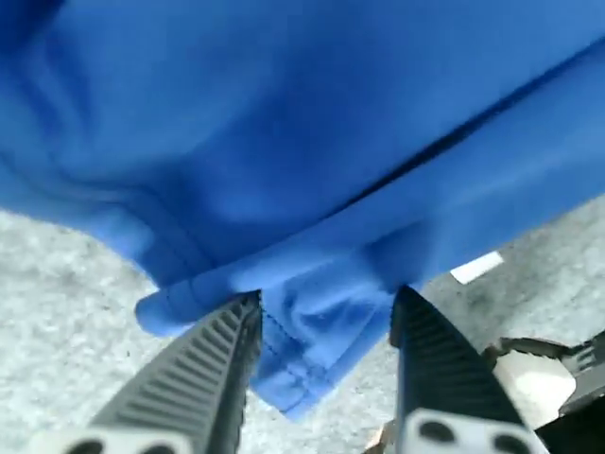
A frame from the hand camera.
Prompt: the depth at the blue shirt seen at (285, 141)?
Response: Approximately 109 millimetres.

Prompt: depth from camera for the surface at (92, 207)
Response: Approximately 100 millimetres.

Prompt: Compare the depth of the surface at (228, 322) and the surface at (449, 415); which is closer to the camera?
Response: The surface at (449, 415).

Prompt: distance from camera to the surface at (23, 149)?
Response: Approximately 88 millimetres.

Prompt: What's the camera depth reading for the surface at (100, 70)?
Response: Approximately 85 millimetres.

Prompt: What depth does the camera see the surface at (387, 132) at?
Response: Approximately 112 millimetres.

